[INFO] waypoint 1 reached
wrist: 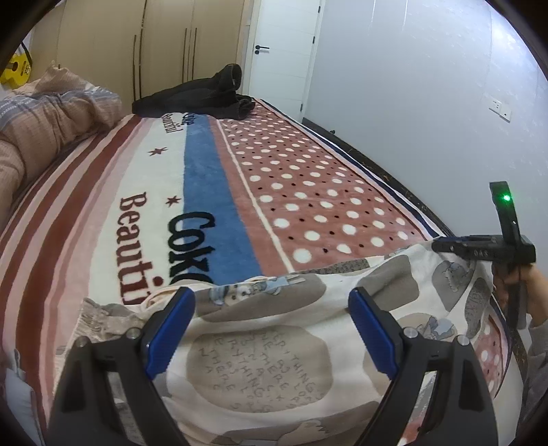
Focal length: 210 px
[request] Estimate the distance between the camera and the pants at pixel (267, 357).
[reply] I'd estimate 141 mm.
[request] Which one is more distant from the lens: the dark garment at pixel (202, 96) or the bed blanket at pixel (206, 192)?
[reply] Probably the dark garment.
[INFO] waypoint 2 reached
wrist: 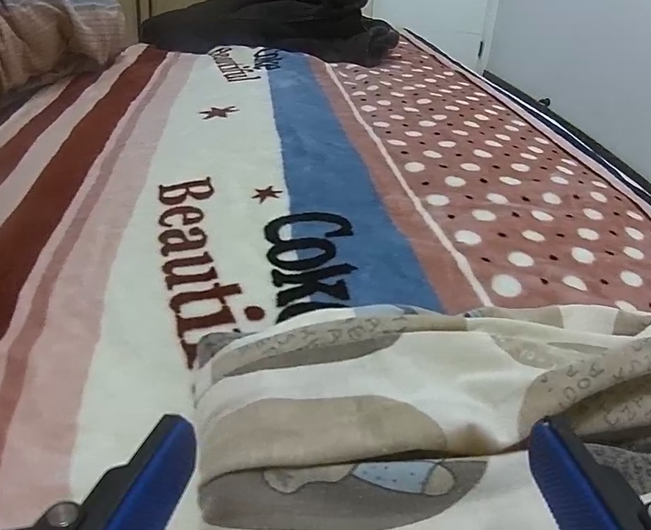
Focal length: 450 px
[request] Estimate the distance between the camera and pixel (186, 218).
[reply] Maybe 356 mm.
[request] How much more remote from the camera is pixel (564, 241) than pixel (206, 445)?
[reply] About 165 mm further away.
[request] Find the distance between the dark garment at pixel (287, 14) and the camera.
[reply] That's 809 mm.
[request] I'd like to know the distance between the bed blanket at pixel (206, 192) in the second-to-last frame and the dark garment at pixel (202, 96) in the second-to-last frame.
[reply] My estimate is 588 mm.
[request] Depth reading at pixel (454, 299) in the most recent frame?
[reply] 275 mm.
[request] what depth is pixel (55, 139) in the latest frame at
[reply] Around 521 mm.
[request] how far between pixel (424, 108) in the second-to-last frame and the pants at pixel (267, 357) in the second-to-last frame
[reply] I'd say 1757 mm.
